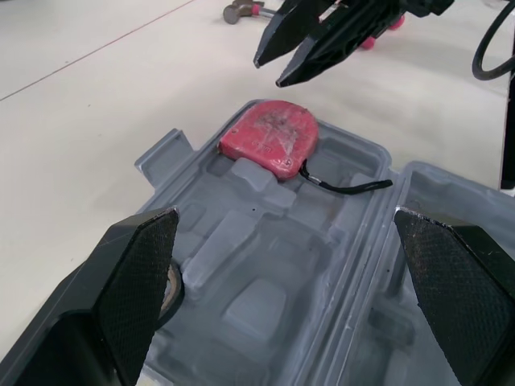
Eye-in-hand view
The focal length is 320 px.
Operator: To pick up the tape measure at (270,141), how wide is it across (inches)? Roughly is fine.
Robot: 2 in
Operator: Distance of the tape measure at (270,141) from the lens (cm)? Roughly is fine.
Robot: 22 cm
